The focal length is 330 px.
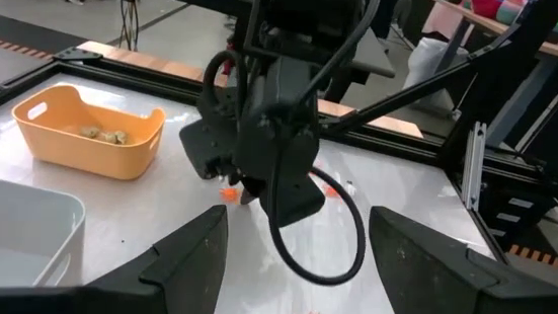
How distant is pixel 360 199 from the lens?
48.2 cm

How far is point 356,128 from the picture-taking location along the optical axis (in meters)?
0.635

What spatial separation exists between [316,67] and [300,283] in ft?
0.720

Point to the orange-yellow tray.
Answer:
[85, 131]

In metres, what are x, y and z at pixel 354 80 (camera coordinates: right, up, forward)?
(0.203, 0.205, 0.889)

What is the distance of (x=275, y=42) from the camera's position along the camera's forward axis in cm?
23.5

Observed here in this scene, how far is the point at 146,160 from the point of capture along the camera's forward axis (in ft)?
1.293

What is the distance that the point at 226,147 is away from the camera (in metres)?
0.290

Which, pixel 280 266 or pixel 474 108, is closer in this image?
pixel 280 266

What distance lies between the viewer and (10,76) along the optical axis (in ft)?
6.611

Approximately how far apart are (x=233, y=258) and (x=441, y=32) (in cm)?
405.4

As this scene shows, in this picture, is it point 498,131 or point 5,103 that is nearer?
point 5,103

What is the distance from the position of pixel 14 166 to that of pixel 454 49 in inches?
128.20

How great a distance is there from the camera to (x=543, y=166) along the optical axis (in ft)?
2.226

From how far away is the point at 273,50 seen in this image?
0.235 meters

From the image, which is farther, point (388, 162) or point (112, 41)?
point (112, 41)

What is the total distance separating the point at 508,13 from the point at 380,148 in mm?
2071

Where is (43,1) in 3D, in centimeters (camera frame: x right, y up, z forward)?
(-233.1, 153.5, 317.0)
